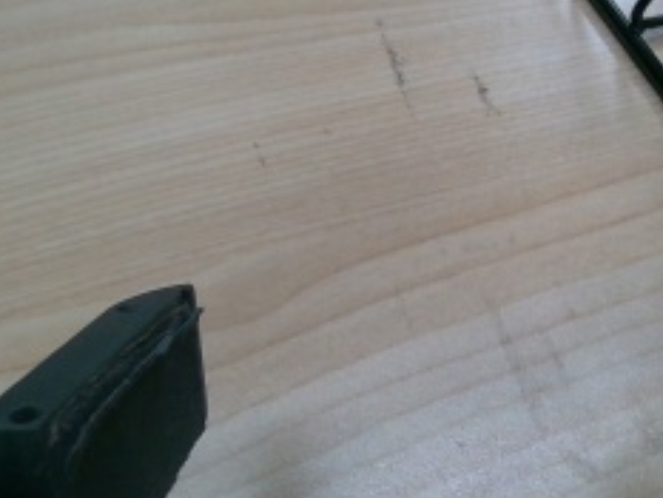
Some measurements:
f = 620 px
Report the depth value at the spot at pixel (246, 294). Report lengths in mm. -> 150 mm
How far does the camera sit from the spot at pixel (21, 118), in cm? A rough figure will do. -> 19 cm
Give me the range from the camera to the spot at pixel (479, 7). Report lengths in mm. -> 193 mm
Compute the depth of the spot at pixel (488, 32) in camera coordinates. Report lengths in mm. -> 187 mm
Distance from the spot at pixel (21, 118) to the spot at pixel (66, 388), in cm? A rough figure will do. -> 15 cm
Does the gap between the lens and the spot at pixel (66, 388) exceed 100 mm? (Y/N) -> N
